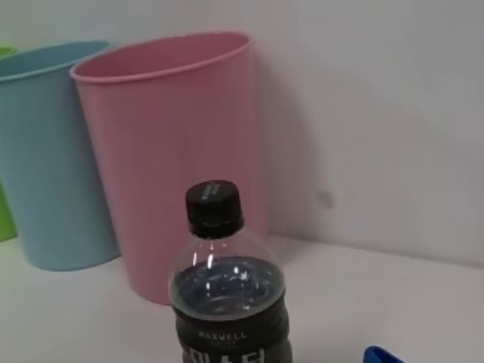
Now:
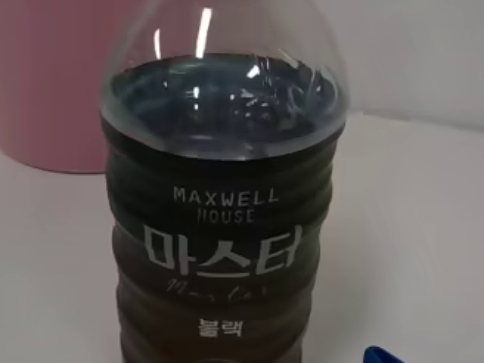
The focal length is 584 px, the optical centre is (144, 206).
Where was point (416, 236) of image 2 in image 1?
[402, 348]
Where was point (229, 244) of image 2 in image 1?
[226, 357]
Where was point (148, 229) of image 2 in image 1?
[191, 349]
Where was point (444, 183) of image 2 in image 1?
[435, 308]
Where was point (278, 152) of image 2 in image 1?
[241, 316]
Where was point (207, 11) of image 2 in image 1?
[209, 254]
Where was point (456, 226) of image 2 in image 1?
[433, 340]
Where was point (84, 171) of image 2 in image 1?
hidden
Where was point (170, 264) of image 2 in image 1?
out of view
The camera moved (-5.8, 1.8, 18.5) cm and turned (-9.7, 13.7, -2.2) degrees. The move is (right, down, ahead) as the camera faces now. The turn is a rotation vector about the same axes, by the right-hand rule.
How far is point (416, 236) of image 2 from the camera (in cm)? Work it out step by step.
In image 1: (402, 348)
Lens distortion: small
Corrected for the turn = (402, 348) rotated by (9.7, -13.7, 2.2) degrees = (241, 246)
Disparity in x = 241 − 416 = -175 px
Pixels from centre = 241 − 144 = 97 px
Depth = (focal length × move right − pixels from centre × move ahead) ÷ disparity = (584 × (-5.8) − 97 × 18.5) ÷ (-175) = (-3387.2 − 1794.5) ÷ (-175) = -5181.7 ÷ (-175) = 29.6 cm
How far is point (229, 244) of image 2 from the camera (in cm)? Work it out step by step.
In image 1: (226, 357)
Lens distortion: small
Corrected for the turn = (226, 357) rotated by (9.7, -13.7, 2.2) degrees = (81, 255)
Disparity in x = 81 − 229 = -148 px
Pixels from centre = 81 − 144 = -63 px
Depth = (focal length × move right − pixels from centre × move ahead) ÷ disparity = (584 × (-5.8) − (-63) × 18.5) ÷ (-148) = (-3387.2 − (-1165.5)) ÷ (-148) = -2221.7 ÷ (-148) = 15.0 cm
